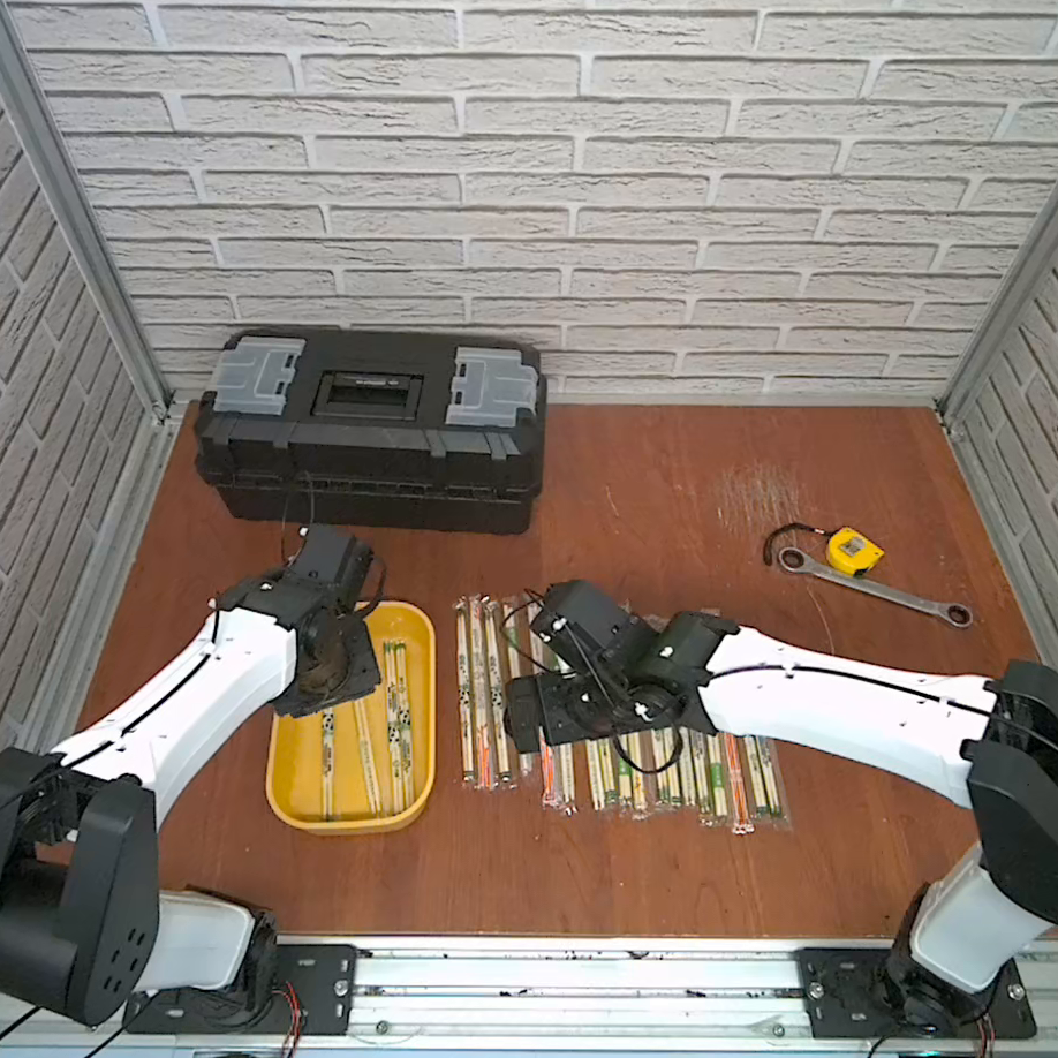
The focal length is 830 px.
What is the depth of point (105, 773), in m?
0.450
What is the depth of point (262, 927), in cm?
66.9
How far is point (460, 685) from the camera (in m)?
0.943
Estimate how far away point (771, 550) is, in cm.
106.5
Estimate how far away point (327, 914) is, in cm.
80.3
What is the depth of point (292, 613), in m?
0.615
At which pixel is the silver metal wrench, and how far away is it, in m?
(798, 561), 1.053 m
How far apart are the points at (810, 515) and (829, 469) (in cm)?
8.8
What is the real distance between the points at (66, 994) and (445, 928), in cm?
43.9
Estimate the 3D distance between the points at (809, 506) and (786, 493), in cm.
3.4
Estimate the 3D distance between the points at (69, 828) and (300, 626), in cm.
19.1
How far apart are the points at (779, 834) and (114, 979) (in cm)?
63.8
